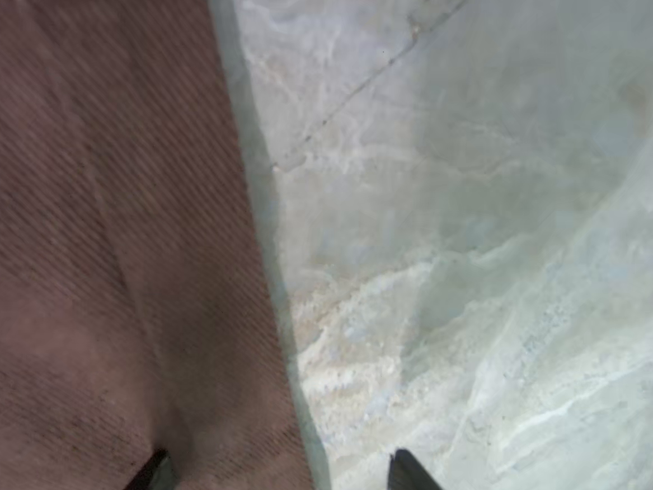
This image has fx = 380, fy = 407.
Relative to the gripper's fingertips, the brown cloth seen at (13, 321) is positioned 2.0 inches to the left, 1.7 inches up and 0.1 inches back.
